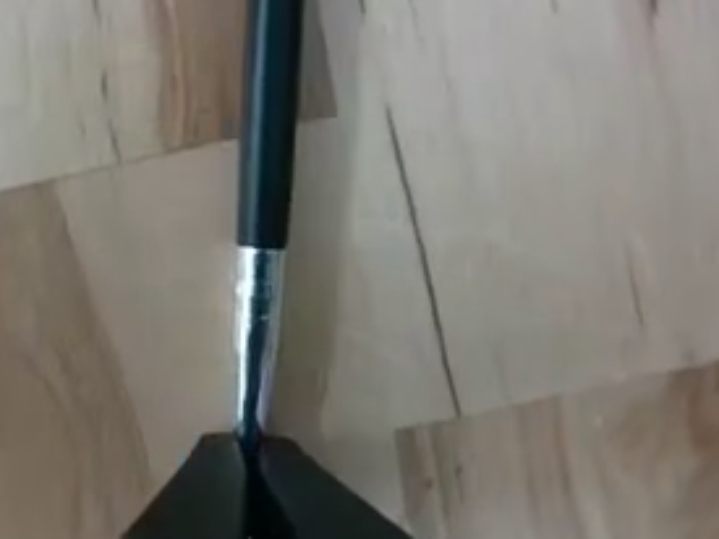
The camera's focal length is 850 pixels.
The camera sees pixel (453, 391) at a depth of 9.3cm.
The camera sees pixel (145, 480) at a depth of 8.7cm.
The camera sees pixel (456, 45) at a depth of 8.5cm.
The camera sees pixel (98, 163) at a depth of 7.9cm.
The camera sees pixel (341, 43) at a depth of 8.2cm.
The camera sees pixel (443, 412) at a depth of 9.3cm.
